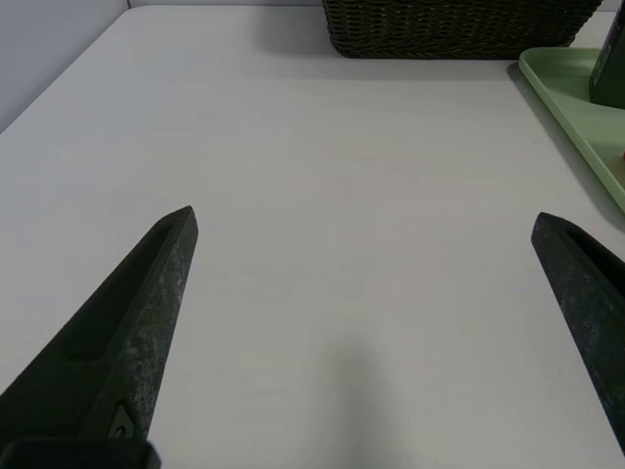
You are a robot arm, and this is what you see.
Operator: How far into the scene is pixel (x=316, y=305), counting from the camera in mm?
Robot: 224 mm
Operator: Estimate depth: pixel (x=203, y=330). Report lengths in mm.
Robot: 215 mm
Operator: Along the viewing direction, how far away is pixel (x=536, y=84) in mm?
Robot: 377 mm
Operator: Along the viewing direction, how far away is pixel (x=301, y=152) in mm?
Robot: 324 mm
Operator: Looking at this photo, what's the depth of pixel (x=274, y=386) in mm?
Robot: 194 mm
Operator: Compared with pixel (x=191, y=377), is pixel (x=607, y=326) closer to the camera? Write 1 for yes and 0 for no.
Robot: 1
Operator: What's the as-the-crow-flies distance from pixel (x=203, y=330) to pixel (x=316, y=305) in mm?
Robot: 55 mm
